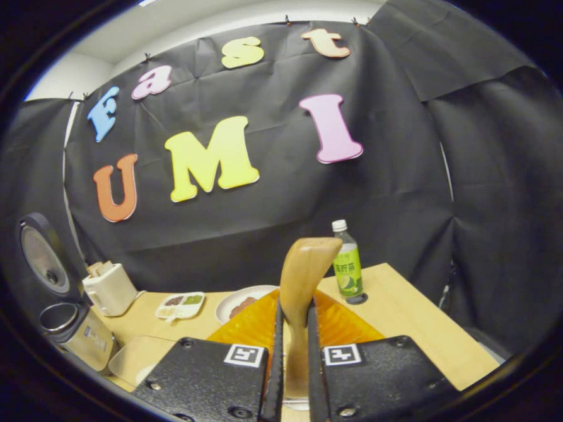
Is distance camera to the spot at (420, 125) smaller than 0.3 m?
nope

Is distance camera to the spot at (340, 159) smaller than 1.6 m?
yep

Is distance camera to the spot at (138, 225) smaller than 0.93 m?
yep

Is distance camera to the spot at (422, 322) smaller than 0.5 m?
yep

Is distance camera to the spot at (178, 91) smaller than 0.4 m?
nope

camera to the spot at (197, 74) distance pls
It's roughly 0.64 m from the lens.

